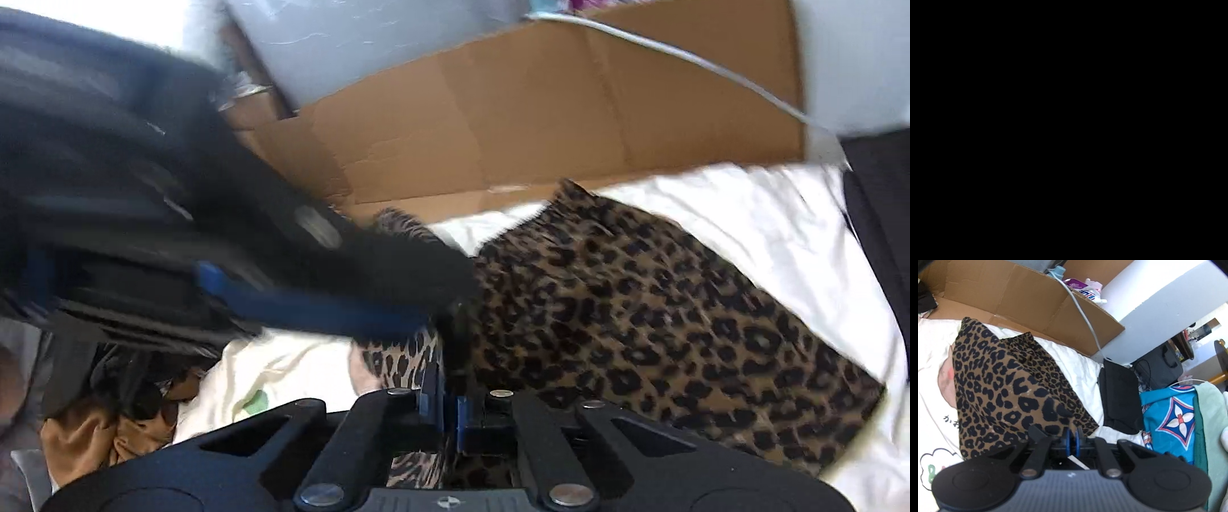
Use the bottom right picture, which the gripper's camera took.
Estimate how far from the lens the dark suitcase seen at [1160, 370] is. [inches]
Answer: ~29.6in
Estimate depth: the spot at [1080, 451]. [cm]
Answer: ~9.3cm
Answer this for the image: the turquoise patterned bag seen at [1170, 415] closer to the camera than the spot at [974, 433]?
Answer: no
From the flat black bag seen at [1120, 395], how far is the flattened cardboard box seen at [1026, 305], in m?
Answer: ~0.465m
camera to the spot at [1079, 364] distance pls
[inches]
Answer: ~18.9in
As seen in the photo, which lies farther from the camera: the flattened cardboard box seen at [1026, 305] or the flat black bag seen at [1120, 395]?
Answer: the flat black bag
